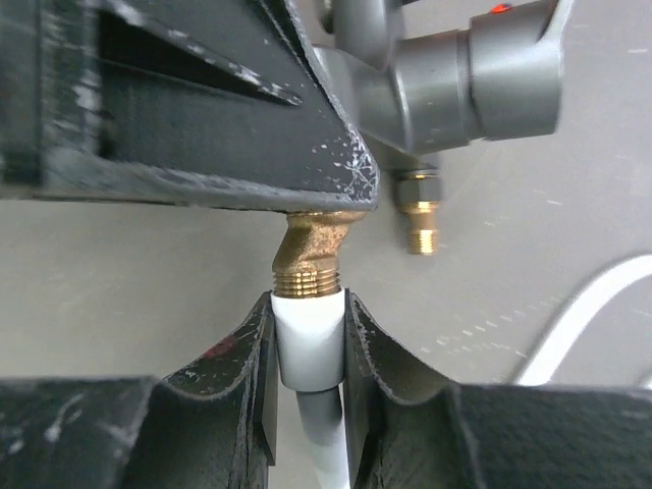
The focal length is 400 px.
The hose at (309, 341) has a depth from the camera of 10 centimeters.
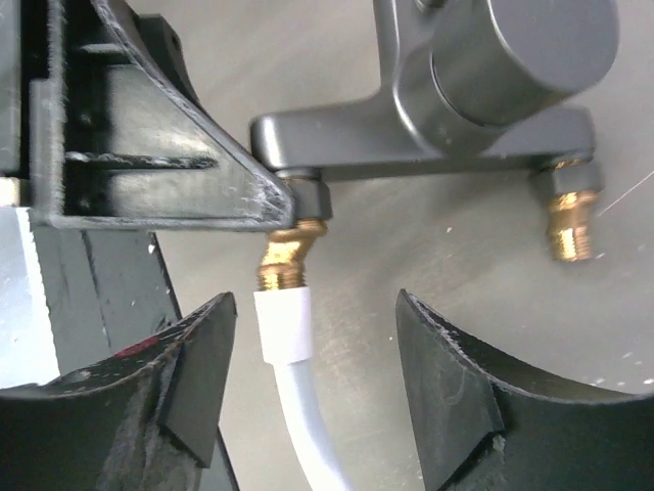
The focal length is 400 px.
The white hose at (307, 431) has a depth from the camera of 16 centimeters.
